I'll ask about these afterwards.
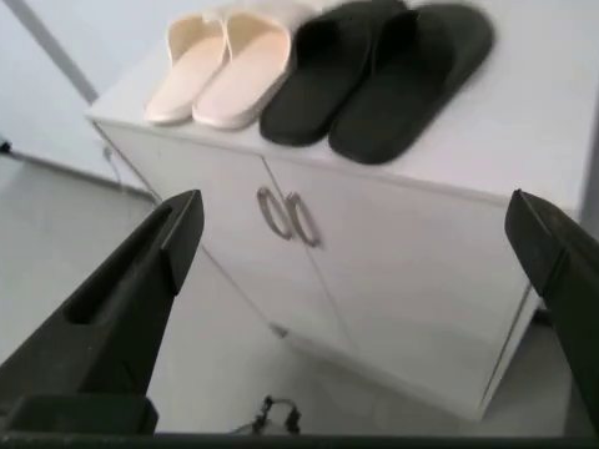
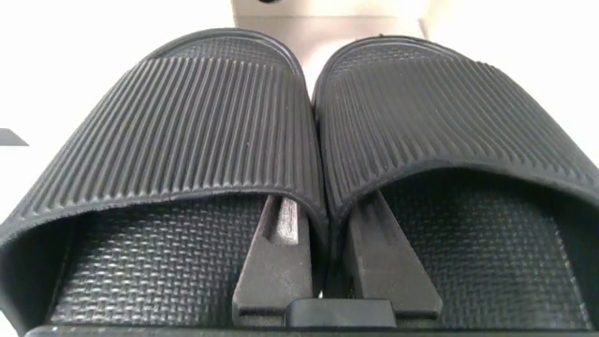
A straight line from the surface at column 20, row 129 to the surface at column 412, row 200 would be 45.6 cm long.
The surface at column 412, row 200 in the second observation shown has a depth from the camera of 10.7 cm.
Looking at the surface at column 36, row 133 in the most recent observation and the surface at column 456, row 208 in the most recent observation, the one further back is the surface at column 36, row 133 in the most recent observation.
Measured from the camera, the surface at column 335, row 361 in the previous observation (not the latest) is 107.4 cm away.
